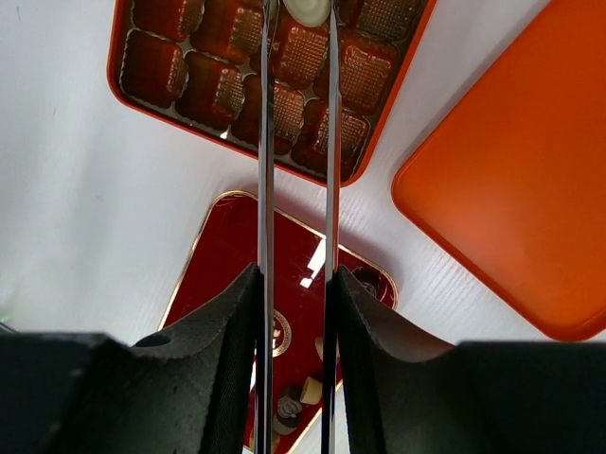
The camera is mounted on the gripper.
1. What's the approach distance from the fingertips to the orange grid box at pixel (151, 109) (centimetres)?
13.8
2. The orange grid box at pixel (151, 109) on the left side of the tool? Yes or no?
Yes
